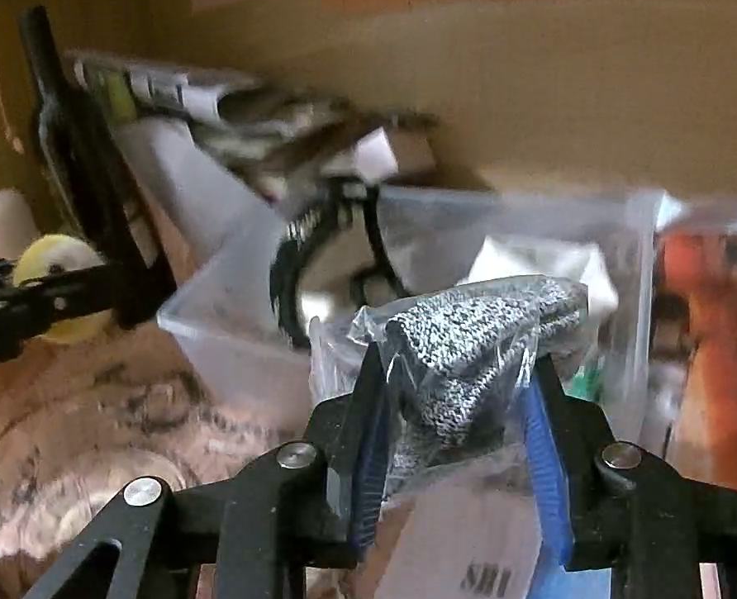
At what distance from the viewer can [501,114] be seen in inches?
15.05

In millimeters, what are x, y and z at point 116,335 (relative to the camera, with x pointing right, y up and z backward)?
(-229, -37, -422)

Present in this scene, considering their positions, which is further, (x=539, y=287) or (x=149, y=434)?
(x=149, y=434)

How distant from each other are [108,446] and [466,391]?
28.2 centimetres

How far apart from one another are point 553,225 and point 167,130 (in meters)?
0.315

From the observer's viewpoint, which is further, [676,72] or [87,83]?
[87,83]

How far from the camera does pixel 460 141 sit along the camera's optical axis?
0.416m

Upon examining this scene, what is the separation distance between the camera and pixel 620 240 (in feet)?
0.926

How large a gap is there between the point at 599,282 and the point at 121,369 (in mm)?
348

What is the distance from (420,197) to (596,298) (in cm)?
13.9

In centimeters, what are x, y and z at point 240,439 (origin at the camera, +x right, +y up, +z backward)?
(-7.9, -8.4, -29.3)

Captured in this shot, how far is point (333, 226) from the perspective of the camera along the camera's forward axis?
0.315 metres

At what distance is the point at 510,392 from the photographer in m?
0.116

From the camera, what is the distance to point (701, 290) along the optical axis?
0.309 m

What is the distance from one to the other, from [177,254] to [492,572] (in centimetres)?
32.3

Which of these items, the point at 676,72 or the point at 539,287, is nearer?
the point at 539,287

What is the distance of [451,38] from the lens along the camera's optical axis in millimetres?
363

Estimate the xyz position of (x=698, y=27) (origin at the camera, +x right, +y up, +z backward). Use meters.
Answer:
(0.222, 0.184, -0.259)

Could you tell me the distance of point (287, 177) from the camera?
0.403 metres

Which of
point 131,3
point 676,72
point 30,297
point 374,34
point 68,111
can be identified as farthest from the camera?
point 131,3

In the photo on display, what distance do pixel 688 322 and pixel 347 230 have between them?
0.231 m

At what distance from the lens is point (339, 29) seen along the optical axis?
408mm

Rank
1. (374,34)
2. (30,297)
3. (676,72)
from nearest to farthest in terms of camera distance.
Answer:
(30,297)
(676,72)
(374,34)
